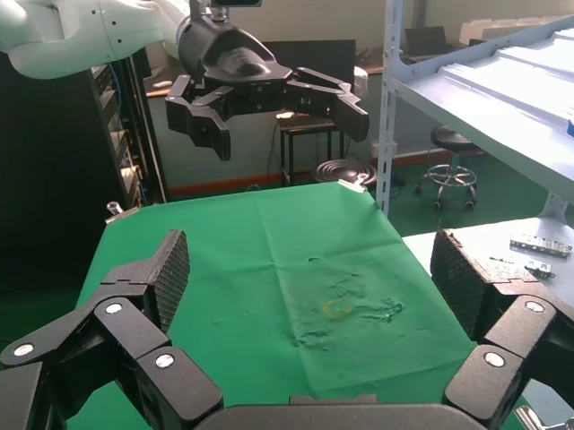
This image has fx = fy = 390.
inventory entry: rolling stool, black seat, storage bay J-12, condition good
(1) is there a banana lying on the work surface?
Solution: no, there's no banana there.
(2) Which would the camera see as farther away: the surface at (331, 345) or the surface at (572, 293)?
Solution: The surface at (572, 293).
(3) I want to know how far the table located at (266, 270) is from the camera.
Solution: 66.5 cm.
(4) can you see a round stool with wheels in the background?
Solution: yes, there's a wheeled stool in the back on the right.
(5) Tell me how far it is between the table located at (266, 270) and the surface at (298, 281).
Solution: 6.3 cm.
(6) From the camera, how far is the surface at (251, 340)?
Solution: 53.8 cm.
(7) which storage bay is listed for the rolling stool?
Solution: bay J-12
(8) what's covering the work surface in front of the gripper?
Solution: a creased green sheet
